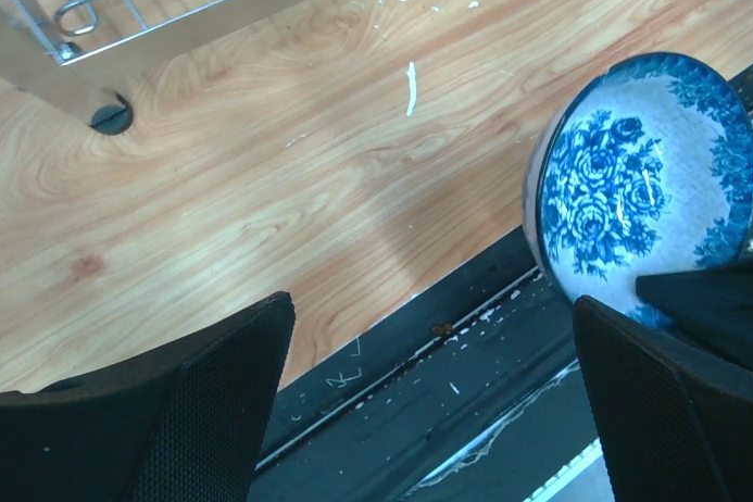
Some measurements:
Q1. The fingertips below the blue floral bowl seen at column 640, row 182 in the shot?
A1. Yes.

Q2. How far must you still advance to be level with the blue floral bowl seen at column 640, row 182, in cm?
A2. 10.0 centimeters.

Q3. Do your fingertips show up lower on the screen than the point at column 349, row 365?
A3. No.

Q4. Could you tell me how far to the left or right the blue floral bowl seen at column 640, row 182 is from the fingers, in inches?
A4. Right by 4.2 inches.

